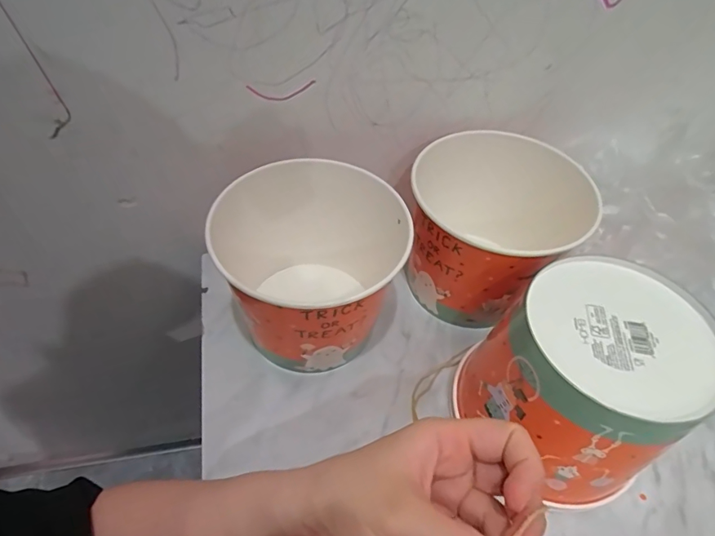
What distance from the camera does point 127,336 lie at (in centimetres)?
63.7

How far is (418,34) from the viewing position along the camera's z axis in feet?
1.29

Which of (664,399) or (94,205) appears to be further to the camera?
(94,205)

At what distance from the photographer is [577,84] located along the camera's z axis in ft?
1.51

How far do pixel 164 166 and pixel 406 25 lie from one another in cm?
25.7

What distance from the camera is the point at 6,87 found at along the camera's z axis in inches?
14.36

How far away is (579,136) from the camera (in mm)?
505

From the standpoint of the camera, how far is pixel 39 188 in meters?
0.43

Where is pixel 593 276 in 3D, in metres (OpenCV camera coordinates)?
(0.175, 0.008, 0.348)

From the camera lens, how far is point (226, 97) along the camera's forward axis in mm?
408

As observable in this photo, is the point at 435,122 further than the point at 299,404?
Yes

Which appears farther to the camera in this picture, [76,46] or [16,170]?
[16,170]

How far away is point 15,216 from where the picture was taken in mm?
455

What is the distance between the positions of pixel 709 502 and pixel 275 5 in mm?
530

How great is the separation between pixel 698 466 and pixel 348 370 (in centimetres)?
31.4

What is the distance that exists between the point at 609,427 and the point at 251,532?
0.23 metres

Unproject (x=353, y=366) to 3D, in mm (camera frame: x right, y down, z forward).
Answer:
(-5, 96, 436)

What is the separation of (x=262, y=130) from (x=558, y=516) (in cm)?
42.2

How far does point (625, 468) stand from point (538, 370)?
9.3 cm

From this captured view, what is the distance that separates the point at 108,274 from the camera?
530 mm

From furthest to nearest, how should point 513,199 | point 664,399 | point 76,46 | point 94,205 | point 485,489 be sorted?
point 513,199, point 94,205, point 76,46, point 664,399, point 485,489

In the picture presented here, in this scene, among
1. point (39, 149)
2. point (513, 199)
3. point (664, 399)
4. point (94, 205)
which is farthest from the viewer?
point (513, 199)

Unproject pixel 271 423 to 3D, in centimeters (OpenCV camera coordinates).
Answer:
(-7.7, 14.0, 39.6)
